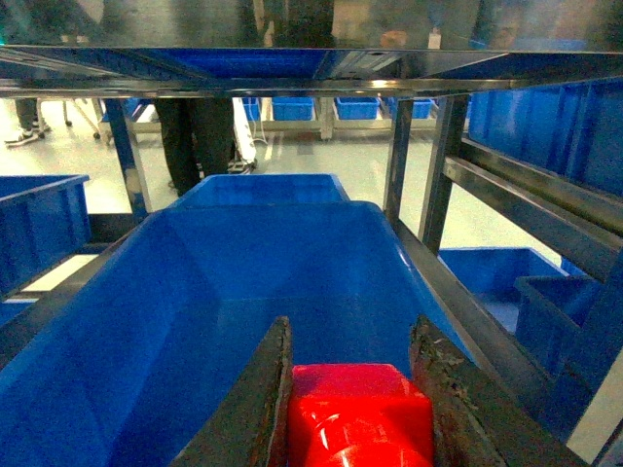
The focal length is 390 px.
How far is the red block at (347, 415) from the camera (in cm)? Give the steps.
True span ≈ 2.9 cm
Opposite edges: (288, 415), (432, 415)
Apparent span = 432 - 288 = 144 px
Depth = focal length · true span / apparent span = 390 · 2.9 / 144 = 7.9 cm
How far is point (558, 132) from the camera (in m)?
0.657
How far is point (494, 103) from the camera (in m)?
0.895
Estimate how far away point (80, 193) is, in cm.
97.3
